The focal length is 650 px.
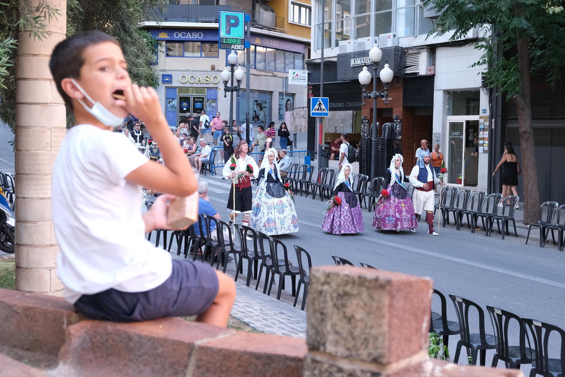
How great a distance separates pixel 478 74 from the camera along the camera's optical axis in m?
20.6

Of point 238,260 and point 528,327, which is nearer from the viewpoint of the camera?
point 528,327

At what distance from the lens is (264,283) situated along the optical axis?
904 cm

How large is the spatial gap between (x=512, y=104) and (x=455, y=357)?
15.4 m

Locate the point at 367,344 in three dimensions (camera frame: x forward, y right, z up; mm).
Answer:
(1926, 252, -462)

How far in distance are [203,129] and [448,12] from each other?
73.5 ft

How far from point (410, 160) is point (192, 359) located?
2332 cm

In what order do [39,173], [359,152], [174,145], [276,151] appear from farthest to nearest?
1. [359,152]
2. [276,151]
3. [39,173]
4. [174,145]

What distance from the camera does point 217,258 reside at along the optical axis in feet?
33.2

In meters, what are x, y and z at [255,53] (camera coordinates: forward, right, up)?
(44.72, -1.85, 9.27)

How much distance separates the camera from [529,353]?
17.5 ft

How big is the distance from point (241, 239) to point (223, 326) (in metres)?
6.41

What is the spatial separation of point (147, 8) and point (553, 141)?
1319 cm

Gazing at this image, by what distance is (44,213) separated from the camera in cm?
570

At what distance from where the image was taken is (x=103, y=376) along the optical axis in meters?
2.57

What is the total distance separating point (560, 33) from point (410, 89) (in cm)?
998

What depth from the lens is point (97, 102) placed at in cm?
236

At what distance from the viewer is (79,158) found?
226 cm

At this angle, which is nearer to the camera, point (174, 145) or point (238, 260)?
point (174, 145)

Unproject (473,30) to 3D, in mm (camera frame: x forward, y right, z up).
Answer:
(21109, 6183, 5102)

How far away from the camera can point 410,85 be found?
24.3 metres

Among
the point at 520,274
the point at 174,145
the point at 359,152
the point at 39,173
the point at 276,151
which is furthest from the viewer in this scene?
the point at 359,152
